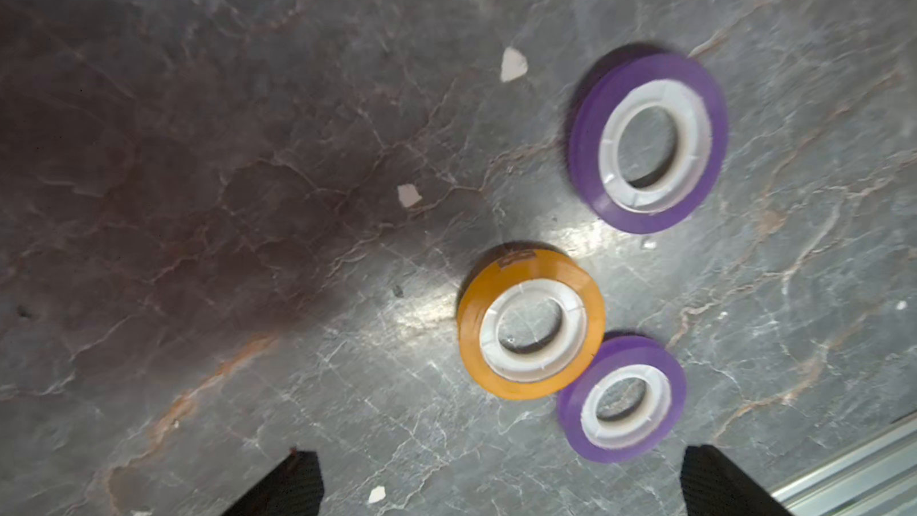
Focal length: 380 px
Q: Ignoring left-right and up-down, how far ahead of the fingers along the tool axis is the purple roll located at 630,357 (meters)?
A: 0.053 meters
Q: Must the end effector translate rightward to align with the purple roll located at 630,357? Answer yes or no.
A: Yes
